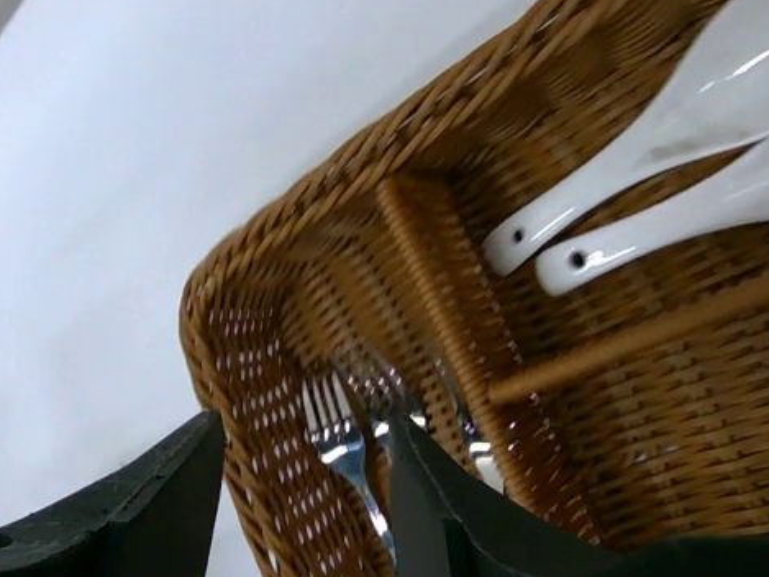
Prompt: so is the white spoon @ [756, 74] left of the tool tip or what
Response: No.

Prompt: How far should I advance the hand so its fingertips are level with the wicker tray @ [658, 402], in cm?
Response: 6

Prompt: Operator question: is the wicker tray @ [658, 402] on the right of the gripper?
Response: Yes.

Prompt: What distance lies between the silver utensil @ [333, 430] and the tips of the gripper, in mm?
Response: 155

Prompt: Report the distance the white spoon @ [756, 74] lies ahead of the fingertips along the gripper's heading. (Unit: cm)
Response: 10

